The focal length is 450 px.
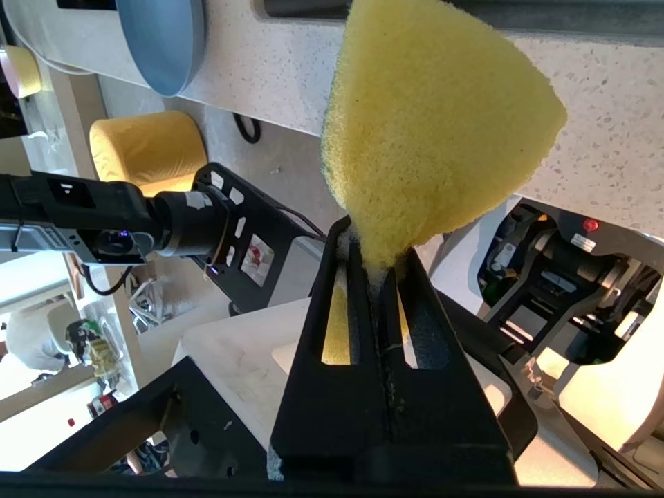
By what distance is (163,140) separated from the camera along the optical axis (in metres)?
2.255

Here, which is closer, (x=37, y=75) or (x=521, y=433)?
(x=521, y=433)

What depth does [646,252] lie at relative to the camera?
818 millimetres

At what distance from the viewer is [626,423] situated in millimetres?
940

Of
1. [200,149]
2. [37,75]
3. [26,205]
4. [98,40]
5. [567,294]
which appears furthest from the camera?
[200,149]

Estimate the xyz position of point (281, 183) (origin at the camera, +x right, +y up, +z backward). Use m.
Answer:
(-0.228, 0.295, -2.013)

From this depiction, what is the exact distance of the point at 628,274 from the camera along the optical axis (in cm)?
94.7

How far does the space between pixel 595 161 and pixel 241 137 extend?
2.027 meters

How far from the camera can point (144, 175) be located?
2177 millimetres

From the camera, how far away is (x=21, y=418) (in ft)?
11.169

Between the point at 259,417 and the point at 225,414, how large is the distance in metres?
0.019

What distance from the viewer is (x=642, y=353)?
0.874 meters

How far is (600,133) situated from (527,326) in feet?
2.564

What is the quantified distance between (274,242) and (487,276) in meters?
0.689

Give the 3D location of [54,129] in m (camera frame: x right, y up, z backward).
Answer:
(-0.725, 0.312, -1.148)

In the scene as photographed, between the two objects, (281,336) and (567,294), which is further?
(567,294)

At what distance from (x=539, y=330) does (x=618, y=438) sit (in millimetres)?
338

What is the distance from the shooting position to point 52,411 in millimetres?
3521

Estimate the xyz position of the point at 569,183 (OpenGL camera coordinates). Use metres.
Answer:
(0.147, 0.041, -0.278)

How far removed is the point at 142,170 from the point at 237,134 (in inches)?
19.81

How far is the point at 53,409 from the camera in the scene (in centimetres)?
353.4

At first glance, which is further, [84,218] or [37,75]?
[37,75]

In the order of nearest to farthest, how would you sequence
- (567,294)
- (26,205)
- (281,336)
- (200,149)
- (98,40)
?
(281,336)
(26,205)
(98,40)
(567,294)
(200,149)
